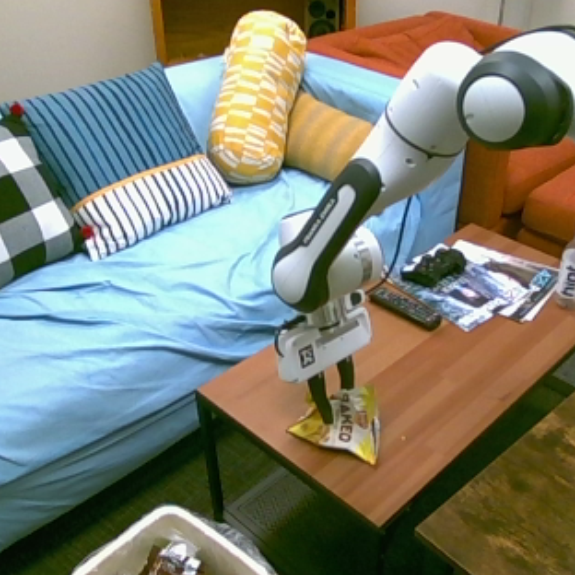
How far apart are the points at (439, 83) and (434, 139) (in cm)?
6.7
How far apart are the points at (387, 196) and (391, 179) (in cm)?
2.3
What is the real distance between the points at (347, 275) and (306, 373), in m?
0.194
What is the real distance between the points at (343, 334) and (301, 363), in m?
0.107
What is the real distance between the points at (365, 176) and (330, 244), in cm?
10.6
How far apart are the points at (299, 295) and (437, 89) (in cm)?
33.5
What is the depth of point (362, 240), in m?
1.076
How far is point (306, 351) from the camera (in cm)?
115.3
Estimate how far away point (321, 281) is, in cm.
100.1
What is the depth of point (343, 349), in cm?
121.4
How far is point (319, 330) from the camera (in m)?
1.169
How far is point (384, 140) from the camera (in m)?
0.916
